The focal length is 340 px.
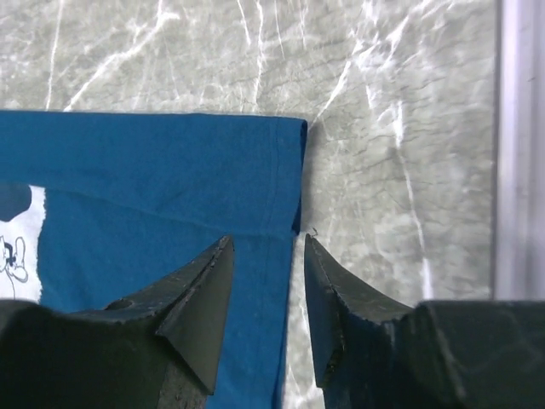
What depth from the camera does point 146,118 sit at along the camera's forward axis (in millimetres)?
290

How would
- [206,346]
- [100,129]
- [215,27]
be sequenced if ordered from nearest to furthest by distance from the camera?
[206,346], [215,27], [100,129]

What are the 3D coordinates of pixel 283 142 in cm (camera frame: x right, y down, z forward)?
(0.4, -4.4, 24.7)

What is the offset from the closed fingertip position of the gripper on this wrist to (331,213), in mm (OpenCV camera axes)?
(44, -10, 99)

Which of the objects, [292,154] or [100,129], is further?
[100,129]

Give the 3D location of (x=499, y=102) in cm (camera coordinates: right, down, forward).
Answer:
(14.1, -6.4, 21.2)

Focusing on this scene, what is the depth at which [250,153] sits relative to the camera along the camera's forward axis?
253mm

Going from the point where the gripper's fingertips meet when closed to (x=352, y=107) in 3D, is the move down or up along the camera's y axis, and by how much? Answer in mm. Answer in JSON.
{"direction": "up", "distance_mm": 87}

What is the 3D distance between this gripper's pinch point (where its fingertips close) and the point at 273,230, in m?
0.104

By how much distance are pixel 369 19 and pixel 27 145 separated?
340 mm

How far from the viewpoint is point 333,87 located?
9.61 inches

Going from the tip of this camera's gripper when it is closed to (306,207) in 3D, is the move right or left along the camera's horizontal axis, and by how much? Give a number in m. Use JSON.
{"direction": "right", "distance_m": 0.026}

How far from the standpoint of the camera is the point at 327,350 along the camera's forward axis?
73 millimetres

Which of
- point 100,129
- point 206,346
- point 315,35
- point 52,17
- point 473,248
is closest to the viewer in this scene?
point 206,346

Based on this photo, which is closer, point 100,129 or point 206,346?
point 206,346

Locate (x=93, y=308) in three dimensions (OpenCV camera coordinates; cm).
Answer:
(-17.9, 10.1, 31.9)

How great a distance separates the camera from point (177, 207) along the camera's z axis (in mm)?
276

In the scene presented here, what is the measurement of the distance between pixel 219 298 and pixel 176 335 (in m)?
0.046

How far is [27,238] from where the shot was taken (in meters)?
0.345

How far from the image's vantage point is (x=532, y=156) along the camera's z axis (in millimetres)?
205

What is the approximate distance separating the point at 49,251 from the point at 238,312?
0.212 meters

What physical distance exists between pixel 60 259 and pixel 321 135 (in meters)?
0.284

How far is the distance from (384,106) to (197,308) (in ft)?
0.651

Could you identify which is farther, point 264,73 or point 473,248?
point 264,73

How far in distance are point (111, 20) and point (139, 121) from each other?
103mm

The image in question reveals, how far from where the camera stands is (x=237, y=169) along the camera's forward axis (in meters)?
0.258

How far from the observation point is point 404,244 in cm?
23.3
